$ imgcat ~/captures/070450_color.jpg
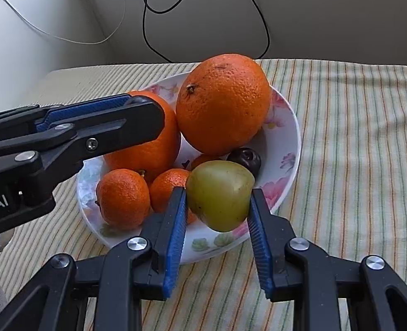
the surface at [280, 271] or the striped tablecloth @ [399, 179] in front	The surface at [280, 271].
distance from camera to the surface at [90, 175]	199mm.
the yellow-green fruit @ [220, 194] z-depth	106mm.
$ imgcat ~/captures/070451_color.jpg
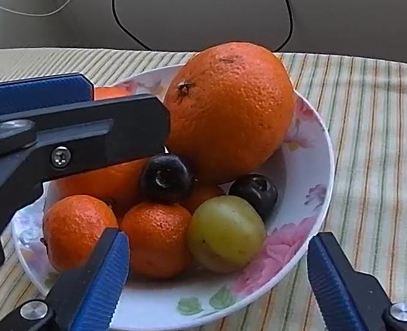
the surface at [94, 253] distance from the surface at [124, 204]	75mm.
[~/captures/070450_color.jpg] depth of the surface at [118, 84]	318mm.
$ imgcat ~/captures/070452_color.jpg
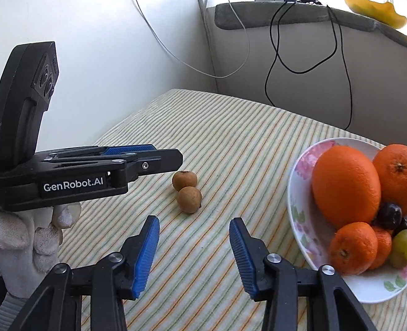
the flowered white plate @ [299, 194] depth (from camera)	150mm.
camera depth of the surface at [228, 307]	116mm.
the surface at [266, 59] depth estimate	421mm.
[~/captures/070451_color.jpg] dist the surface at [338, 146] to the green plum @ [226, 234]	111mm.
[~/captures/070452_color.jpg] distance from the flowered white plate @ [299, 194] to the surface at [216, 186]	90mm.
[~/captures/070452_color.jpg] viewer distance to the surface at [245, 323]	104mm.
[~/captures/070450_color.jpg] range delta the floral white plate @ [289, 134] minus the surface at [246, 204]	56mm.
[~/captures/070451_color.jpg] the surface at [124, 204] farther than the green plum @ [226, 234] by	32mm.
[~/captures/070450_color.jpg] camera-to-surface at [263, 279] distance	77mm.
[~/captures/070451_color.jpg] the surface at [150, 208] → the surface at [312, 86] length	160mm.
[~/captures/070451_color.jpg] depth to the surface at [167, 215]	163mm.
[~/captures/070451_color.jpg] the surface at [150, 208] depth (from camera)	165mm.
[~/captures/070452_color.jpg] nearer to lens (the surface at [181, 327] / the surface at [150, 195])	The surface at [181, 327].
